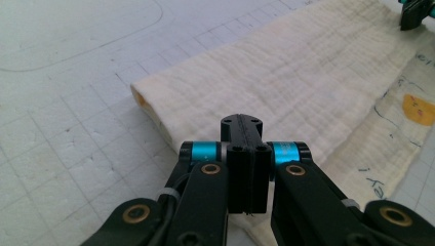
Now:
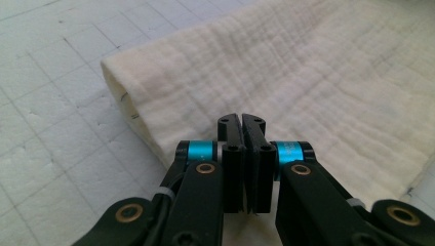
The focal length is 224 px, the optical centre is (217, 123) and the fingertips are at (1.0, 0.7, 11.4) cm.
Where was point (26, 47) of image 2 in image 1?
[88, 80]
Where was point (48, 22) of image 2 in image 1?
[103, 60]
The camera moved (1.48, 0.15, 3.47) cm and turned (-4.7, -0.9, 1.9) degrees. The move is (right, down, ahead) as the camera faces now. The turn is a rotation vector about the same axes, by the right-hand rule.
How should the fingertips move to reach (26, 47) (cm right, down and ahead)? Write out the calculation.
Same point in image 1: (88, 80)
Lens distortion: small
With the camera's turn undone = (88, 80) rotated by (4.7, 0.9, -1.9) degrees = (89, 65)
Disparity in x = 89 − 26 = 63 px
Pixels from centre = 89 − 217 = -128 px
Depth = (focal length × move right − pixels from centre × move ahead) ÷ disparity = (224 × 1.48 − (-128) × 3.47) ÷ 63 = (331.52 − (-444.16)) ÷ 63 = 775.68 ÷ 63 = 12.3 cm
Right of the camera ≈ -10.7 cm
Down from the camera ≈ -4.2 cm
From the fingertips = (right, down, depth) − fingertips = (-10.7, -4.2, 12.3) − (1.0, 0.7, 11.4) = (-11.7, -4.9, 0.9) cm
Between the fingers? no
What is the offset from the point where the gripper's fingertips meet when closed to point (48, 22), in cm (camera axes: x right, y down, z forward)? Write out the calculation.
Same point in image 1: (103, 60)
Lens distortion: small
With the camera's turn undone = (103, 60) rotated by (4.7, 0.9, -1.9) degrees = (102, 44)
Disparity in x = 102 − 48 = 54 px
Pixels from centre = 102 − 217 = -115 px
Depth = (focal length × move right − pixels from centre × move ahead) ÷ disparity = (224 × 1.48 − (-115) × 3.47) ÷ 54 = (331.52 − (-399.05)) ÷ 54 = 730.57 ÷ 54 = 13.5 cm
Right of the camera ≈ -10.3 cm
Down from the camera ≈ -6.2 cm
From the fingertips = (right, down, depth) − fingertips = (-10.3, -6.2, 13.5) − (1.0, 0.7, 11.4) = (-11.3, -6.9, 2.1) cm
Between the fingers? no
